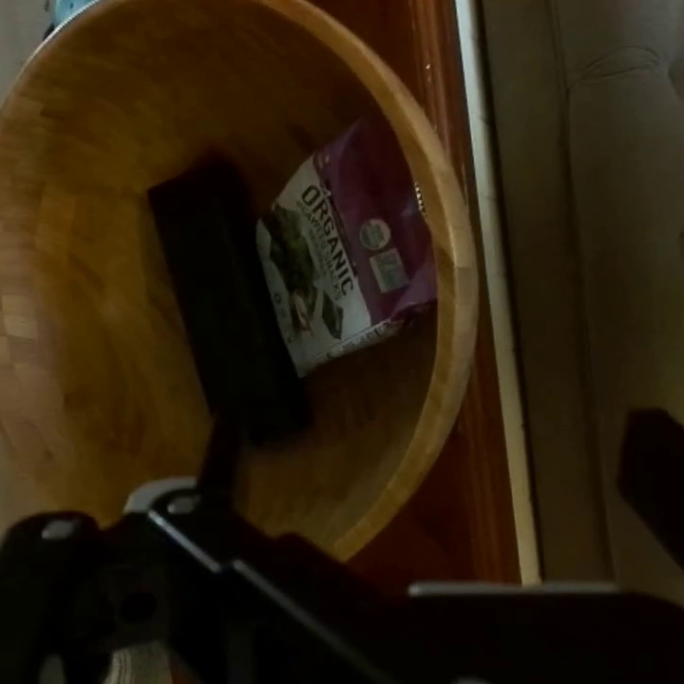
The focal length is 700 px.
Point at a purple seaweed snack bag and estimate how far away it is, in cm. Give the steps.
Pixel: (343, 234)
Edge pixels: (308, 159), (380, 339)
Apparent size = sqrt((380 - 308)**2 + (339 - 159)**2) = 194 px
Physical size ~ 8.6 cm
Depth = focal length * physical size / apparent size = 700 * 8.6 / 194 = 31.0 cm
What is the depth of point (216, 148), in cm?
37.9
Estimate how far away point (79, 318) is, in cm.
39.9
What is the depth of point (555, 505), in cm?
71.4
